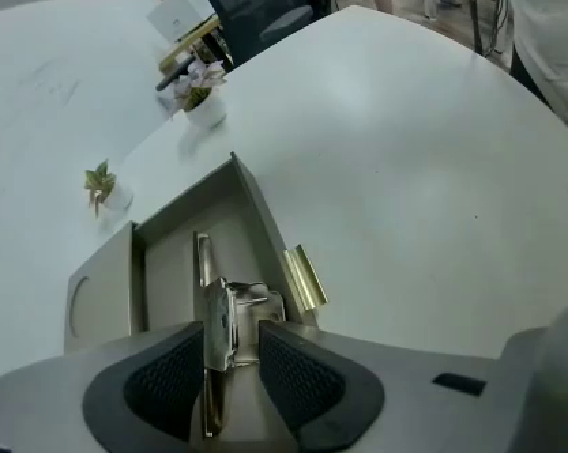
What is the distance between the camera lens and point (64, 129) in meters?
0.249

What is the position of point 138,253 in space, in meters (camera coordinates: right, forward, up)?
(-0.155, 0.184, -0.031)

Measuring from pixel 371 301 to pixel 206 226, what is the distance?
155mm

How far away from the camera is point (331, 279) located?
0.143m

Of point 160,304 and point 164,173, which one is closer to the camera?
point 160,304

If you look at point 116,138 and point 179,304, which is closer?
point 179,304

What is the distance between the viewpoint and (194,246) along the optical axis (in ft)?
0.596

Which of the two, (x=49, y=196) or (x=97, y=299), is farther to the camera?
(x=49, y=196)

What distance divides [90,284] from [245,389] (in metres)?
0.218

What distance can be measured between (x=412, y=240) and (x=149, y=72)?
1.173 metres

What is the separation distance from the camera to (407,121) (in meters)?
0.166

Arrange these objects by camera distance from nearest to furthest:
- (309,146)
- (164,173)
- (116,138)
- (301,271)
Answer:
1. (301,271)
2. (309,146)
3. (164,173)
4. (116,138)

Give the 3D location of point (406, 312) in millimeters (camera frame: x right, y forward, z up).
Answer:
(77, 120, -52)

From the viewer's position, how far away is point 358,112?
18.8 centimetres

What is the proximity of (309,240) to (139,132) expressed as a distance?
651 millimetres

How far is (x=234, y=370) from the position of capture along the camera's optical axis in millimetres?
132

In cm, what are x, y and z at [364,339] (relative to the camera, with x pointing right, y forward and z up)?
(5.3, 12.2, -7.0)

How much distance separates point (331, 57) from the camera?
236 millimetres

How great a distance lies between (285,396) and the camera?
85mm

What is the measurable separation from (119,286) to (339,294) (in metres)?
0.196

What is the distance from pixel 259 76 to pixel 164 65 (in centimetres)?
103.9

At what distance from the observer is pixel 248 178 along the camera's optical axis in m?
0.164

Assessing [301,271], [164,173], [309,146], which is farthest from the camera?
[164,173]
